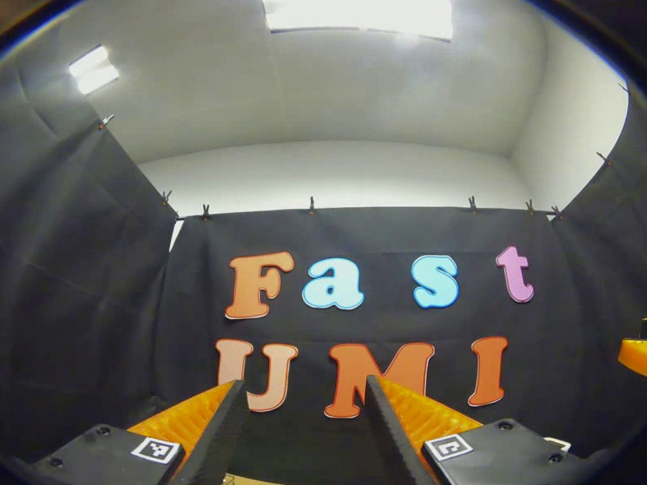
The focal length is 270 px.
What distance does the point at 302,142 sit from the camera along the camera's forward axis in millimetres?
2665

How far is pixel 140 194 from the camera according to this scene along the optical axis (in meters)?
0.981

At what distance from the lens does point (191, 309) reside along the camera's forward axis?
93.5cm

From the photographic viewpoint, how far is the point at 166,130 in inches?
91.55

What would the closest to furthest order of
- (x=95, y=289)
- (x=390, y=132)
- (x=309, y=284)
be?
(x=95, y=289) → (x=309, y=284) → (x=390, y=132)

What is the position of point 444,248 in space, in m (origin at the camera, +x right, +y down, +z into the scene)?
(0.495, 0.021, 0.996)

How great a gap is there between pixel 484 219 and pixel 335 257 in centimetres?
73.9

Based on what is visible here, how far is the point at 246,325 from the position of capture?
899mm

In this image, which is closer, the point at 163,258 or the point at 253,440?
the point at 253,440

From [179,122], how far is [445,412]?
313.1 cm

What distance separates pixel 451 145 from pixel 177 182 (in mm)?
3066

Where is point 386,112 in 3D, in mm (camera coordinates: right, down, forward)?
(656, -1475, 2275)

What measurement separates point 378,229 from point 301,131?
2.024 m

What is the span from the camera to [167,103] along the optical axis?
196.6 cm

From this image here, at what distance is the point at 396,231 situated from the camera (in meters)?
1.075

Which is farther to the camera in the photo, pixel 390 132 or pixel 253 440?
pixel 390 132

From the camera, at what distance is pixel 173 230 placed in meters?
1.226

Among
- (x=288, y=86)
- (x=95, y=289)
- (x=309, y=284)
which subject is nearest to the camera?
(x=95, y=289)

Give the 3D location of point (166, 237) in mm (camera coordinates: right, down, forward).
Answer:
(-782, -44, 1151)

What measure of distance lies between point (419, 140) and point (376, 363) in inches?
103.73

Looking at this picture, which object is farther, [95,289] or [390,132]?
[390,132]

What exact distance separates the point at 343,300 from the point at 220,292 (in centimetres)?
49.4

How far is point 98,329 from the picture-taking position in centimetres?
56.5
